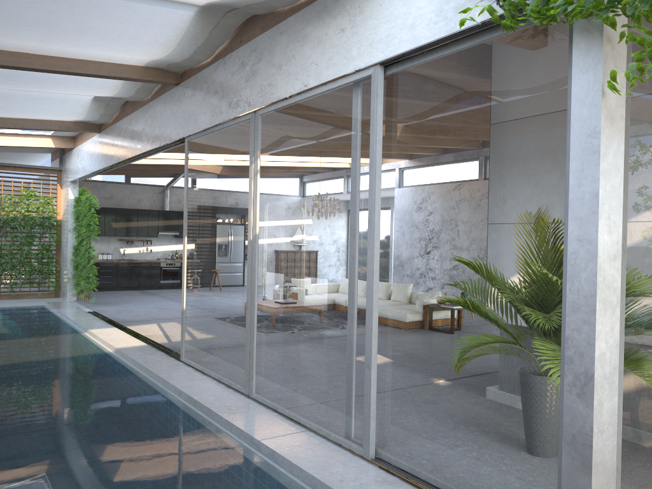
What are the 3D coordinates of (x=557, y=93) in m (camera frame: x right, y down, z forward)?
(1.17, -0.76, 2.85)

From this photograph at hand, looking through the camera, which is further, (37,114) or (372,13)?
(37,114)

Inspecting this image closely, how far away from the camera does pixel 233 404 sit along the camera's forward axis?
16.9ft

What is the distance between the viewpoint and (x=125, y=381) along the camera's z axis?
6131mm

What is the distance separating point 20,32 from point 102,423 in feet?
12.0

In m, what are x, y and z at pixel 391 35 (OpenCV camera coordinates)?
(0.43, -1.39, 3.76)

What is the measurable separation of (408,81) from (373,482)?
2.60m

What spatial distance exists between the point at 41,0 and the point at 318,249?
3189 millimetres

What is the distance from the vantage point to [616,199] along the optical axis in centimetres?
265

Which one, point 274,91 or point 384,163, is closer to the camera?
point 384,163

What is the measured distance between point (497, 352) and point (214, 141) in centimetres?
413

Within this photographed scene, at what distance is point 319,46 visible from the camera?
4.47 m

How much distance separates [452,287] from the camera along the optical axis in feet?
11.2

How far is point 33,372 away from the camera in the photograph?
21.1 feet

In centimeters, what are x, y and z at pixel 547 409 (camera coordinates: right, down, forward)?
(113, 84, 287)

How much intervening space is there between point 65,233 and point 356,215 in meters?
11.1

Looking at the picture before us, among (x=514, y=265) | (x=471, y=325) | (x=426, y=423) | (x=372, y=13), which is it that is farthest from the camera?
(x=372, y=13)

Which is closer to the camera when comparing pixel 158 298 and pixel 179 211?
pixel 158 298

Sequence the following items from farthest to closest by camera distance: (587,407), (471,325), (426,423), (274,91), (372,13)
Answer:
1. (274,91)
2. (372,13)
3. (426,423)
4. (471,325)
5. (587,407)

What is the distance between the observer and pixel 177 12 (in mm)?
5304

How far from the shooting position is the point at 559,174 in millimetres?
2835

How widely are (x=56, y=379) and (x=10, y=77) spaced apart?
3.75 metres

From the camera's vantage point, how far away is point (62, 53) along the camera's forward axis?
6.20 metres
